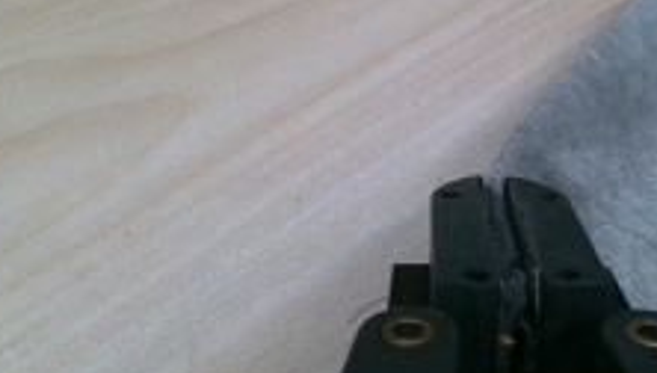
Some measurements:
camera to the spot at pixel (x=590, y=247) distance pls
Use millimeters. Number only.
78
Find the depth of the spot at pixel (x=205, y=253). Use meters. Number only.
0.126
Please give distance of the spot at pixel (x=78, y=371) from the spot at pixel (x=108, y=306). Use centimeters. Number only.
1.2
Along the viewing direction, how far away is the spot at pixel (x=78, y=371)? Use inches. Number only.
4.6
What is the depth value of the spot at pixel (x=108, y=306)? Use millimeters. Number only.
123
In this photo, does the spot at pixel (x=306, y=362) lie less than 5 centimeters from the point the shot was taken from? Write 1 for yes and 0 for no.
0
